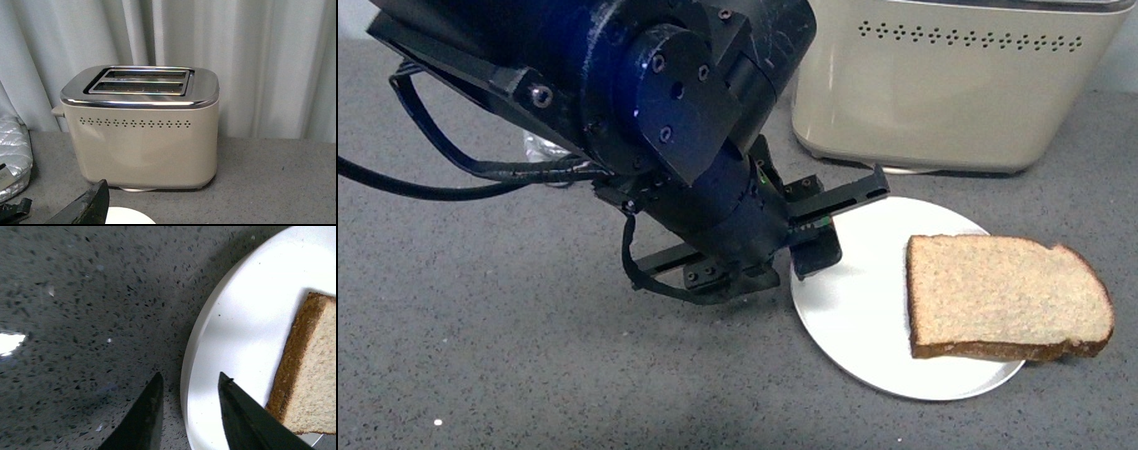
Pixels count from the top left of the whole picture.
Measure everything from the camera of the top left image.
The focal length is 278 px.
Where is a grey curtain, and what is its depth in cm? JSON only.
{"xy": [284, 38], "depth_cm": 54.8}
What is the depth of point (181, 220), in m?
0.438
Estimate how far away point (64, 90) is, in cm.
43.0
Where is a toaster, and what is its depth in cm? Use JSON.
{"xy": [141, 124], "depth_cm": 41.2}
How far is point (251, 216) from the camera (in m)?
0.442
